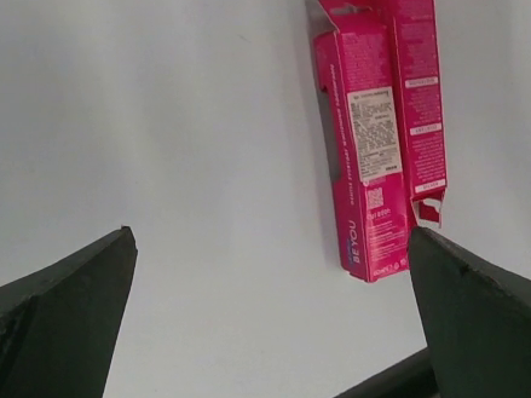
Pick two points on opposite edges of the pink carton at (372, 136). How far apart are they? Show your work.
True span ≈ 4.0 cm
Endpoints: (336, 141), (397, 133)
Span in pixels = √((397 - 336)² + (141 - 133)²) = 62 px
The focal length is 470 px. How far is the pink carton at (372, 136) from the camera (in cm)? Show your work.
Depth = focal length · true span / span in pixels = 470 · 4.0 / 62 = 30.3 cm
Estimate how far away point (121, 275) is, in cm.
13.8
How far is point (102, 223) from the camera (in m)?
0.260
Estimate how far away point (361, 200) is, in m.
0.294
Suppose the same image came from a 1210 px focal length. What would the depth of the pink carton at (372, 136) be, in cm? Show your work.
Depth = focal length · true span / span in pixels = 1210 · 4.0 / 62 = 78.1 cm
